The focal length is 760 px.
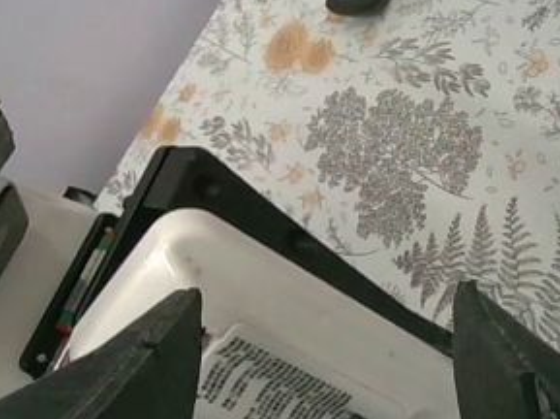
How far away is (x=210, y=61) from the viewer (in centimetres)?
69.2

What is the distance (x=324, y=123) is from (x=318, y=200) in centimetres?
6.2

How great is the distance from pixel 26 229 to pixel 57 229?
0.034 feet

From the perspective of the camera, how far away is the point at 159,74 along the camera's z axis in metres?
0.75

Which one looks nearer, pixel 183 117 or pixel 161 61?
pixel 183 117

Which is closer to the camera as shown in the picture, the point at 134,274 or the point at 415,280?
the point at 134,274

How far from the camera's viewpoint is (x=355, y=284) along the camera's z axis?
226mm

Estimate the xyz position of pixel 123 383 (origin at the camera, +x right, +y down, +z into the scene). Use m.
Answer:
(-0.020, 0.022, 0.097)

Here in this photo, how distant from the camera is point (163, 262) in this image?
164 millimetres

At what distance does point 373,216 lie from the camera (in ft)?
1.67

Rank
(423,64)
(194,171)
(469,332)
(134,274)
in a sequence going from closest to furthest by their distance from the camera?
(469,332), (134,274), (194,171), (423,64)

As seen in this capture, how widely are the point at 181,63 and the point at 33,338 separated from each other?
0.58 m

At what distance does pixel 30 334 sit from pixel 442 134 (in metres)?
0.34

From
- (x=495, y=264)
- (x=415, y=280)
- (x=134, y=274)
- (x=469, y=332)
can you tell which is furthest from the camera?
(x=415, y=280)

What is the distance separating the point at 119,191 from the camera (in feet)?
2.37

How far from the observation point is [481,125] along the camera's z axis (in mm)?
471

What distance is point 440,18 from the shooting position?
0.52m

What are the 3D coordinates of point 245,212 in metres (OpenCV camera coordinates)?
(-0.010, 0.001, 0.220)

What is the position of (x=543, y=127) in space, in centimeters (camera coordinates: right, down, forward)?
(15.6, -4.9, 44.0)

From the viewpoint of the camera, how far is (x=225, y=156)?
63.4 centimetres

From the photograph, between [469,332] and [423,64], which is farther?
[423,64]

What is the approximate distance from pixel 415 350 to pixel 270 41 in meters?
0.48

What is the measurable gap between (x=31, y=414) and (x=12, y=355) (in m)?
0.13
